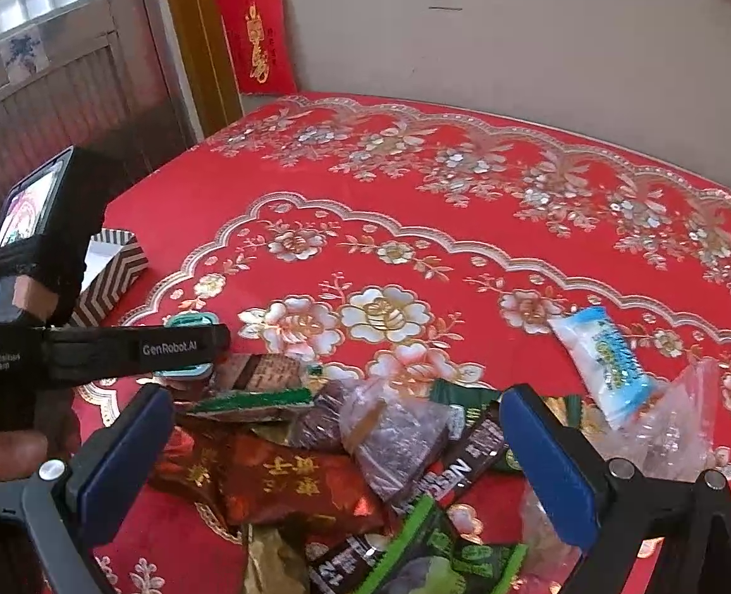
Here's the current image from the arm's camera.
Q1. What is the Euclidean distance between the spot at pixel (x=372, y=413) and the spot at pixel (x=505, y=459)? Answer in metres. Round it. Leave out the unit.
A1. 0.08

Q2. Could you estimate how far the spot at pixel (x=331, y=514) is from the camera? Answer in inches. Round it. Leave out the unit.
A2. 6

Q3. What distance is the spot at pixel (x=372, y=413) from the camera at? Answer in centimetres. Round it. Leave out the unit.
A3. 18

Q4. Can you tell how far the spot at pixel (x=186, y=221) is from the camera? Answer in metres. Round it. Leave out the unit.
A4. 0.37

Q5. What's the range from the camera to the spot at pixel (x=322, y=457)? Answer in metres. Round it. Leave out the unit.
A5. 0.18

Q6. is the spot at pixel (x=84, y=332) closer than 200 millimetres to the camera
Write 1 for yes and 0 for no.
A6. 1

